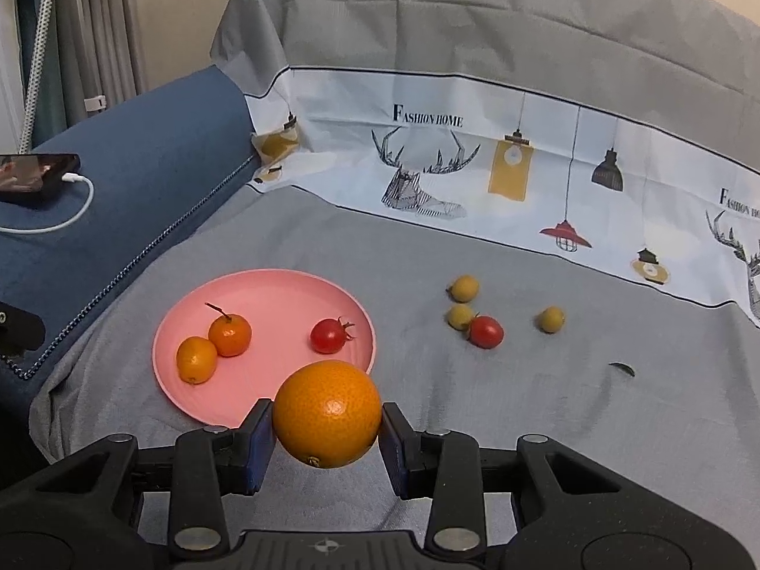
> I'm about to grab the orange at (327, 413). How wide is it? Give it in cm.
3.2 cm.
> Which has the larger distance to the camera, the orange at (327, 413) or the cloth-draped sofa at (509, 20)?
The cloth-draped sofa.
